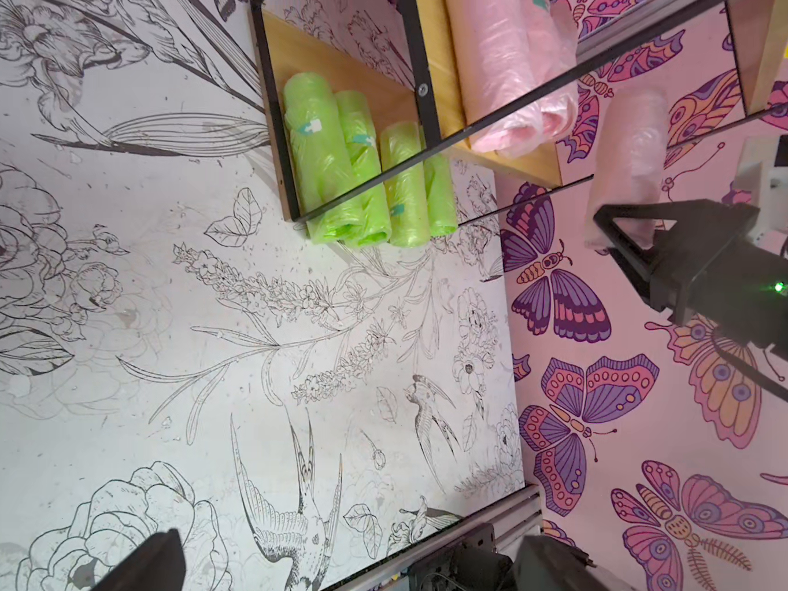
Distance of the pink roll located at x=489, y=55 from the gripper fingertips?
Answer:
The pink roll located at x=489, y=55 lies roughly 32.0 cm from the fingertips.
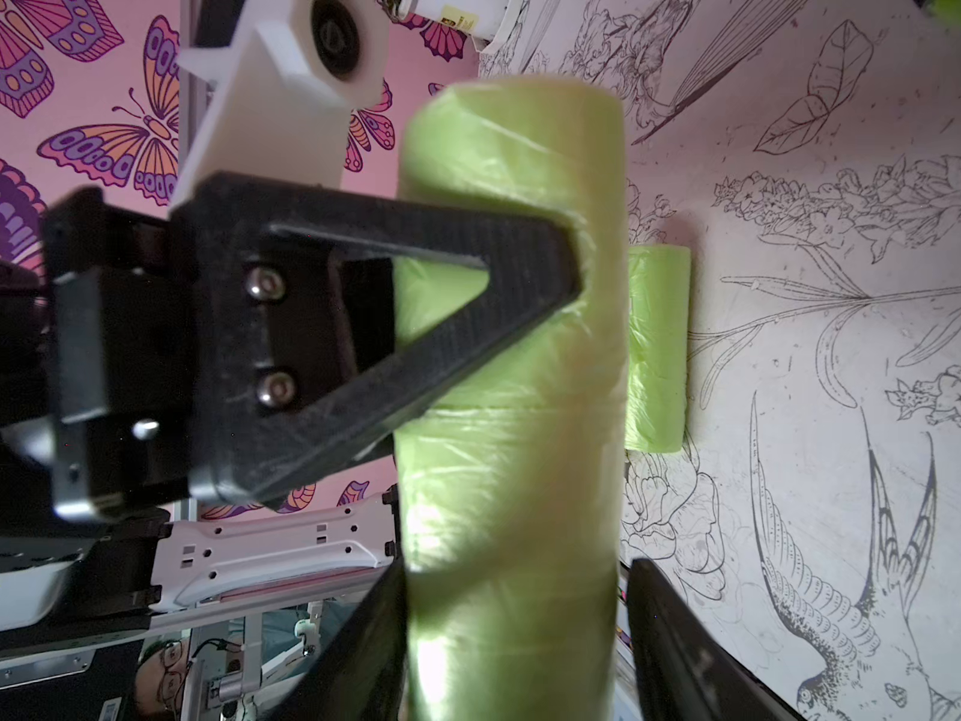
Distance of the lime green roll located at x=658, y=264 from the gripper fingertips?
Answer:
The lime green roll located at x=658, y=264 lies roughly 22.2 cm from the fingertips.
